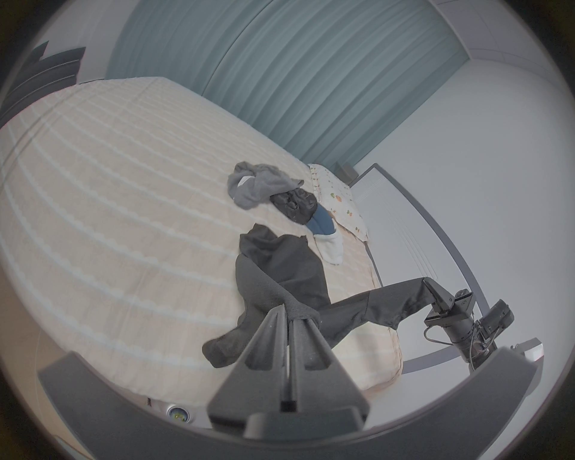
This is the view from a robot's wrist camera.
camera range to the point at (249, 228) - 43.2 cm.
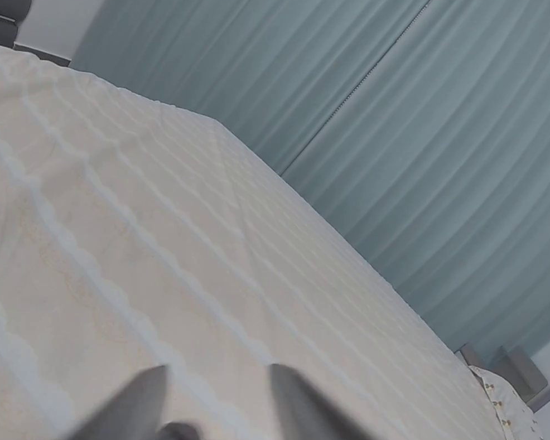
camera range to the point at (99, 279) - 16.7 cm.
